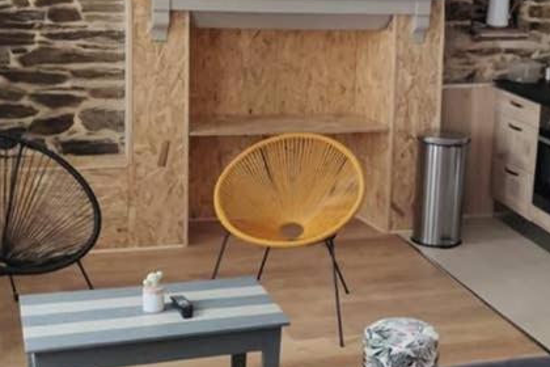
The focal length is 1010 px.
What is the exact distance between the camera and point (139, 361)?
143 inches

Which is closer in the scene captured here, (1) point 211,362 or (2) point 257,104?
(1) point 211,362

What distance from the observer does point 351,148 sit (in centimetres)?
647

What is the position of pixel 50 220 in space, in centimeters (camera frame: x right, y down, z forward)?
(-112, 18, 525)

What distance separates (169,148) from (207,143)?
56 centimetres

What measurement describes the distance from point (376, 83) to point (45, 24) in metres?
2.00

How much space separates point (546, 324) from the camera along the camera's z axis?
4.95 meters

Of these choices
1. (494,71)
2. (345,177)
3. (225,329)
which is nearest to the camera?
(225,329)

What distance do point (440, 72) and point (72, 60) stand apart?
216 centimetres

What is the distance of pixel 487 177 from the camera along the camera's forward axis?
6.55m

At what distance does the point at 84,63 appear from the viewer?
5.86 metres

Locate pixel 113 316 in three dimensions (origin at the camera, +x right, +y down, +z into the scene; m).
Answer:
(-0.58, 0.48, 3.76)

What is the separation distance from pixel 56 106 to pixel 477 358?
282cm

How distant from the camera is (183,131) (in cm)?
585

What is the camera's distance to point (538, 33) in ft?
21.4

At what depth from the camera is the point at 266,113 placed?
21.1 feet

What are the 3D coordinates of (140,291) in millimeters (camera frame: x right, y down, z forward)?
(-505, 410, 3950)

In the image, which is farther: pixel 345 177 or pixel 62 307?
pixel 345 177

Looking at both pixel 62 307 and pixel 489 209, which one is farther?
pixel 489 209

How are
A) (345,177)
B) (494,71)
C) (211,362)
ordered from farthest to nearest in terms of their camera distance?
(494,71) > (345,177) > (211,362)

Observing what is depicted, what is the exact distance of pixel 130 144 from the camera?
19.0ft

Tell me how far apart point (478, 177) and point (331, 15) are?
151cm

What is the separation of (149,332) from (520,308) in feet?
7.53
